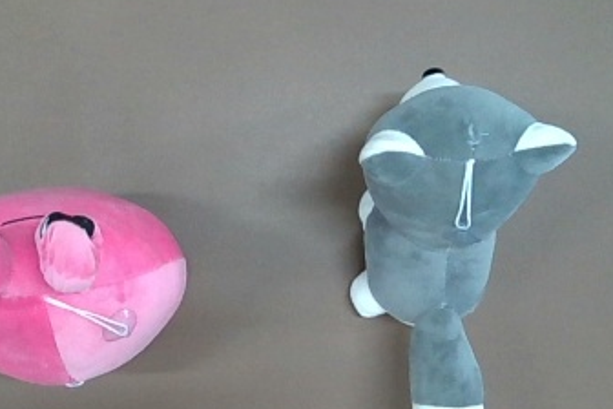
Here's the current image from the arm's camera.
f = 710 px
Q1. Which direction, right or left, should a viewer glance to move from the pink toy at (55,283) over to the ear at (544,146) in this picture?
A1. right

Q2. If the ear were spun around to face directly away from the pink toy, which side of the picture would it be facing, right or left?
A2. right

